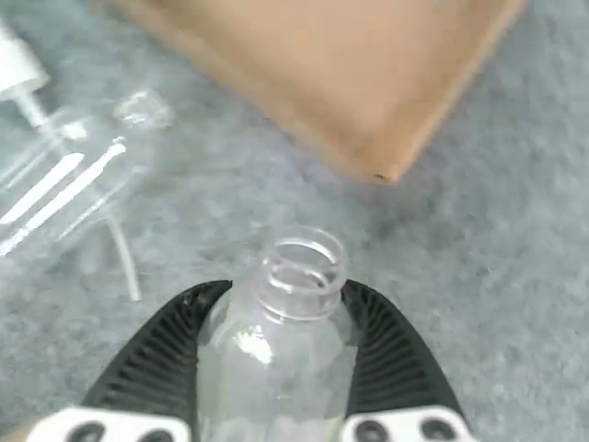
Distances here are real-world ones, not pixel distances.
* **line length pixel (552, 53) to pixel (474, 140):** 67mm.
* **pixel (518, 212) to pixel (268, 174) dist:** 143mm.
* **measured depth of pixel (268, 174):** 210mm.
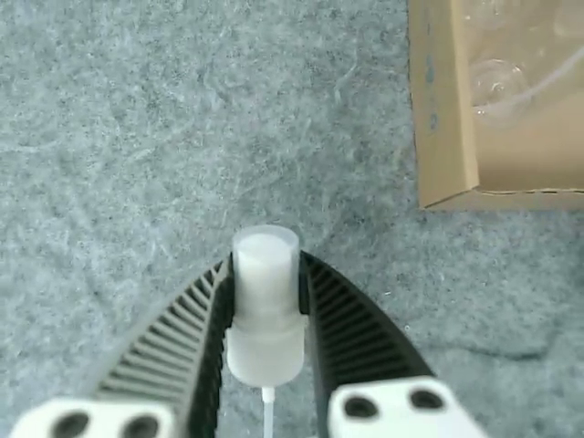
* **line length pixel (484, 309) to pixel (448, 47):** 127mm.
* **pixel (421, 276) to pixel (37, 335) dist:** 187mm.
* **measured depth of pixel (421, 276):** 210mm.
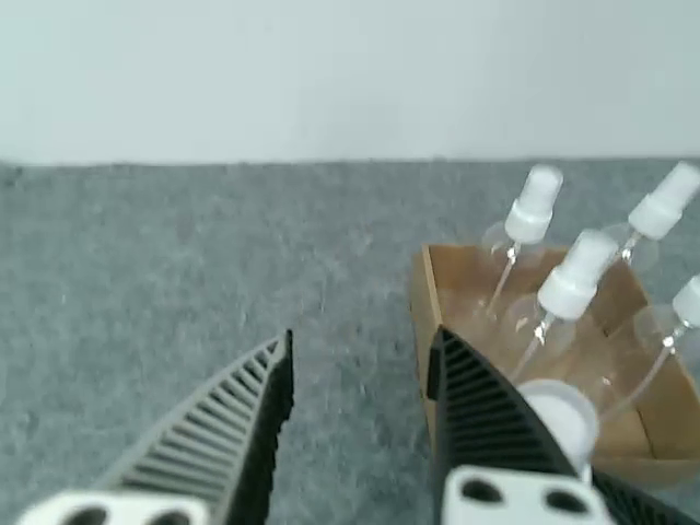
* **line length pixel (636, 89) to pixel (513, 127):** 120mm.
* **the cardboard box at (430, 294) to pixel (223, 426) dist:** 241mm.
* **measured depth of pixel (223, 426):** 91mm.
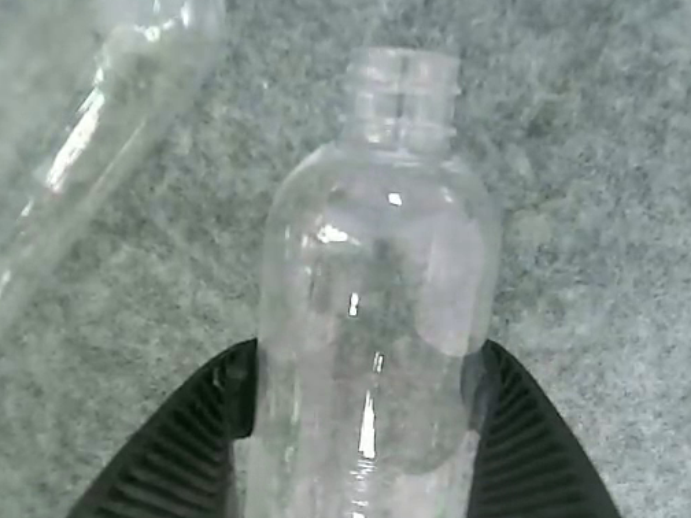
* **line length pixel (222, 110) to pixel (54, 313):** 51mm.
* **pixel (96, 147) to pixel (613, 60) dist:** 101mm.
* **measured depth of pixel (96, 147):** 117mm.
